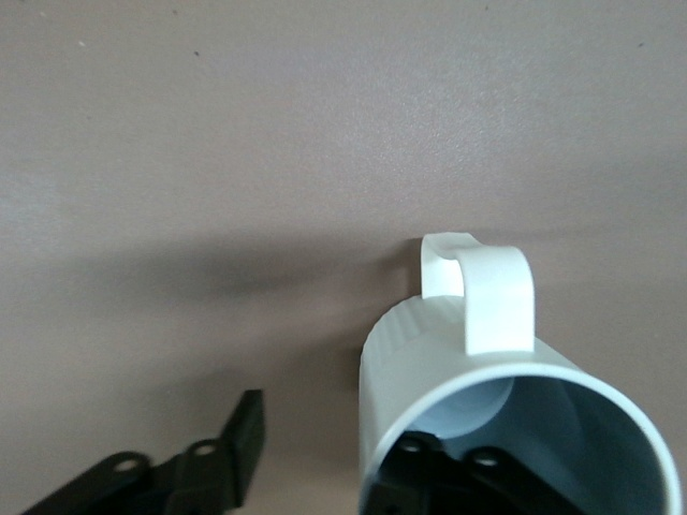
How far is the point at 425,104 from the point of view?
0.584 feet

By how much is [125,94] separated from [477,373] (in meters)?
0.180

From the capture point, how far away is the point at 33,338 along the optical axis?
197mm

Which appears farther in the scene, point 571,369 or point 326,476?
point 326,476

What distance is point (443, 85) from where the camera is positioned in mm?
177

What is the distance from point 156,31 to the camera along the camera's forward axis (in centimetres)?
17.5

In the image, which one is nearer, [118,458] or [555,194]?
[118,458]

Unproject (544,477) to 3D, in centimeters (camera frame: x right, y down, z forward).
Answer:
(7.0, 7.7, 14.5)

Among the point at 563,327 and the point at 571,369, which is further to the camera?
the point at 563,327

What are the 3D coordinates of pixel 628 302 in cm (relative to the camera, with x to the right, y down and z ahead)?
(13.1, 2.0, 19.0)

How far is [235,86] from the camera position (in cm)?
17.8

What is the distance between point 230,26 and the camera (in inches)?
6.85

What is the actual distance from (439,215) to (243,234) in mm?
89

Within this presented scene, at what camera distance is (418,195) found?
18.4cm

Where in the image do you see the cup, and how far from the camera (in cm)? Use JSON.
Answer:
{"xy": [483, 365], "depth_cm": 11.0}

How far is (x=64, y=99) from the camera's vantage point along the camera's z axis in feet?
0.589

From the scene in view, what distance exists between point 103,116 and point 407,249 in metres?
0.146

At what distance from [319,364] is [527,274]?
4.47 inches
